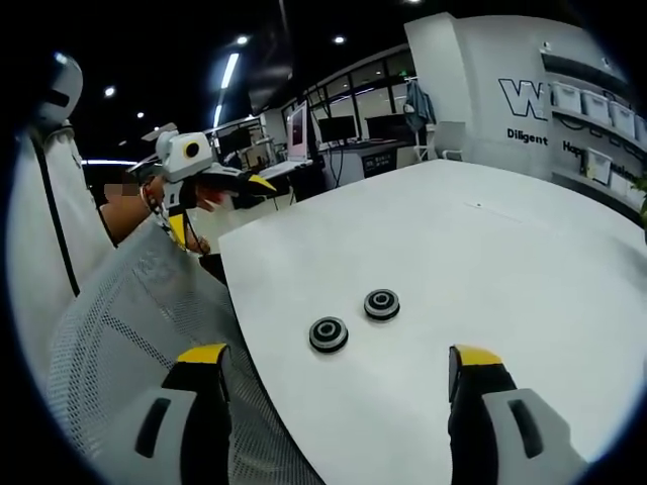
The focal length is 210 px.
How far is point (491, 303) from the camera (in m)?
0.213
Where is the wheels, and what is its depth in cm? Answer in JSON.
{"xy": [329, 334], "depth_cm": 21.6}
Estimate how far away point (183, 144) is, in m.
0.218
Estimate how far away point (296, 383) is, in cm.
18.9
